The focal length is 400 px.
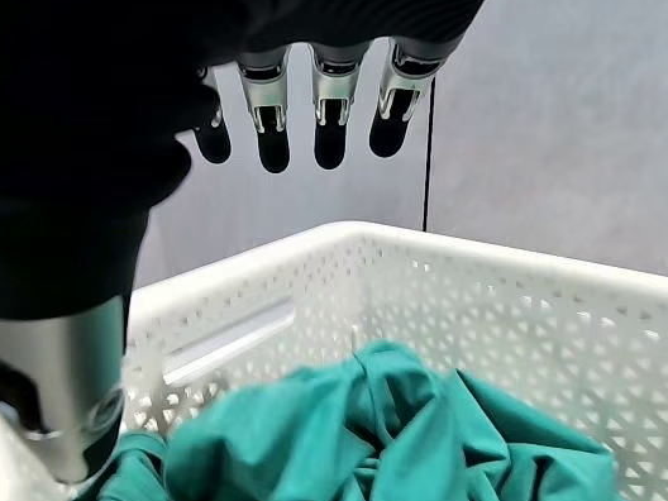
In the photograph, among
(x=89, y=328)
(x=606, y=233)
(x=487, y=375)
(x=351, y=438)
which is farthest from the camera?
(x=606, y=233)

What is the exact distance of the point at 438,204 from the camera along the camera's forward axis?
1.771 ft

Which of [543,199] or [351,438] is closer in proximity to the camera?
[351,438]

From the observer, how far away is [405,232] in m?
0.284

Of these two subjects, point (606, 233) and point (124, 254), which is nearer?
point (124, 254)

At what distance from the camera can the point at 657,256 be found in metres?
0.412

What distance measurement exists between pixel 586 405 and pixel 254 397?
18.3 centimetres

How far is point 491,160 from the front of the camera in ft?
1.612

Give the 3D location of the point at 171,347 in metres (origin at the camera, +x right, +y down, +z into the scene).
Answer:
(-0.087, 0.052, 0.206)

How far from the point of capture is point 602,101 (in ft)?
1.373

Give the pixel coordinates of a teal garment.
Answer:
(416, 466)

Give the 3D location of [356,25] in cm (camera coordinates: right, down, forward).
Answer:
(0.4, -4.1, 7.4)

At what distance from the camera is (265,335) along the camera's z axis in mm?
256

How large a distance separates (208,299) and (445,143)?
15.76 inches

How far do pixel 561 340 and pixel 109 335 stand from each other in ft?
0.782

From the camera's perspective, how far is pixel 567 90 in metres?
0.434

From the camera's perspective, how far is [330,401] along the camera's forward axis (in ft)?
0.584

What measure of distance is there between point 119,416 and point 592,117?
1.597ft
